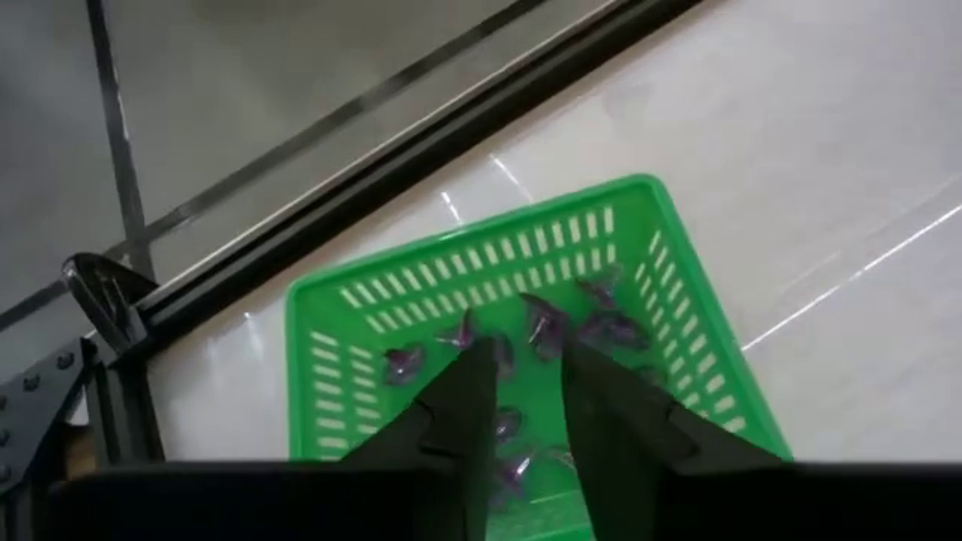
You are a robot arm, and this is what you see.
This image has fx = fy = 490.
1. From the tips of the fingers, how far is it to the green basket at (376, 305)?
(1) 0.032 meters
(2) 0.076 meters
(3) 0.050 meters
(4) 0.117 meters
(4)
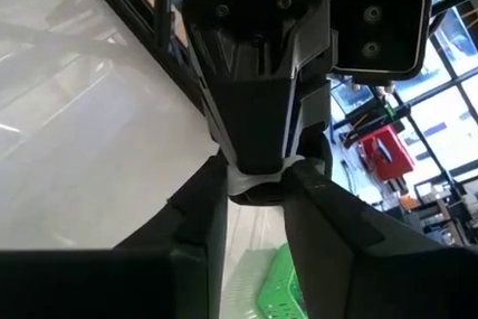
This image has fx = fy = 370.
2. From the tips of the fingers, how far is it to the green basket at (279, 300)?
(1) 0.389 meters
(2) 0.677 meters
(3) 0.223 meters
(1)
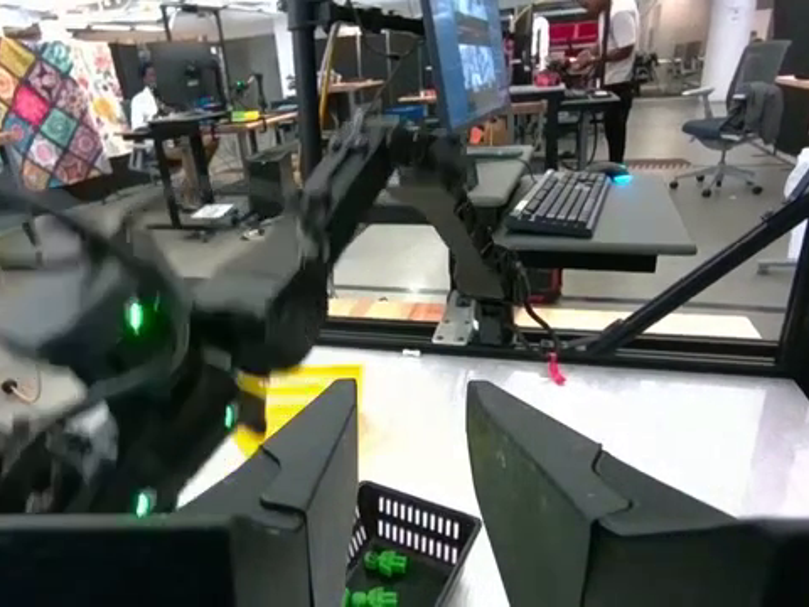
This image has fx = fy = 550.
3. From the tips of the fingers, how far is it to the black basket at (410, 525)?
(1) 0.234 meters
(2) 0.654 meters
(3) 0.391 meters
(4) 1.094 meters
(3)
